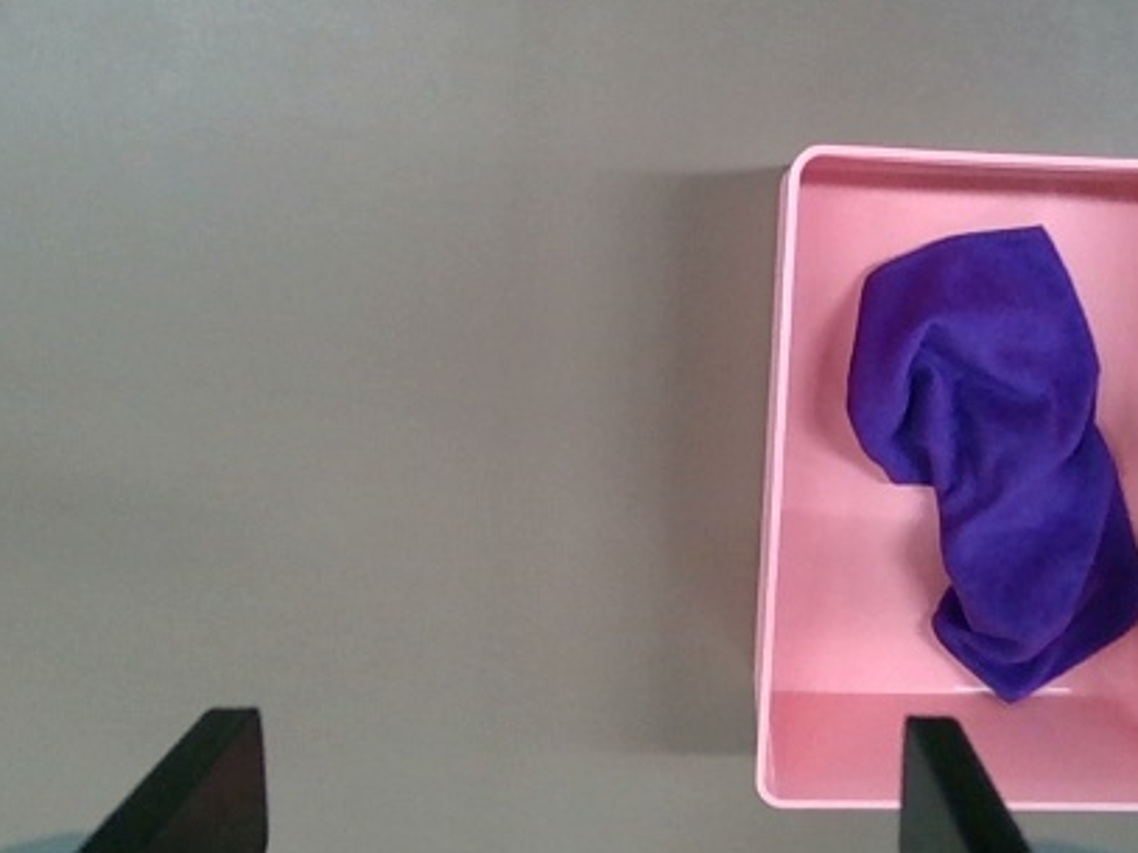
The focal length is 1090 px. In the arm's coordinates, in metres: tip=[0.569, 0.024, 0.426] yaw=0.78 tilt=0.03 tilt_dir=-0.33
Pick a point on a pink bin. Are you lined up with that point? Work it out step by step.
Pink bin: pixel (773, 482)
Spot straight below the gripper: (626, 339)
Error right in the picture ≈ 0.069 m
Error up in the picture ≈ -0.057 m
Picture right, in the arm's axes = (cos(yaw), sin(yaw)) = (cos(0.78), sin(0.78)) = (0.711, 0.703)
Picture up, in the arm's axes = (-sin(yaw), cos(yaw)) = (-0.703, 0.711)
Move = error right · picture right + error up · picture up = 0.069 · (0.711, 0.703) + (-0.057) · (-0.703, 0.711) = (0.089, 0.008) m
Target = tip + move = (0.569, 0.024) + (0.089, 0.008) = (0.658, 0.032) m
Distance to move = √(0.089² + 0.008²) = 0.089 m
Lined up (within 0.02 m)? 0.089 ≥ 0.02, so no
